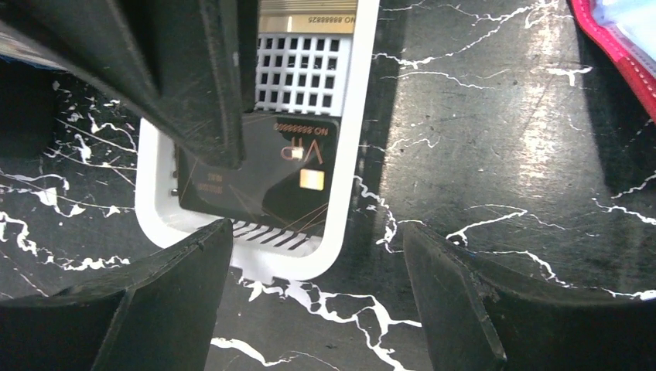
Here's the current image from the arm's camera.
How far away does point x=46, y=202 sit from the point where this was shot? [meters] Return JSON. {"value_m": 0.242}
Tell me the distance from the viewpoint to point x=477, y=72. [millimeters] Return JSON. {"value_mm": 155}
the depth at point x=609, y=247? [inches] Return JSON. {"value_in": 5.5}
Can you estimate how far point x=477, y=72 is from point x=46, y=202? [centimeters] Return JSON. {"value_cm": 29.5}
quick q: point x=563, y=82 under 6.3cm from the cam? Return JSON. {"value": false}
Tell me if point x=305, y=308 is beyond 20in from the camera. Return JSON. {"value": false}
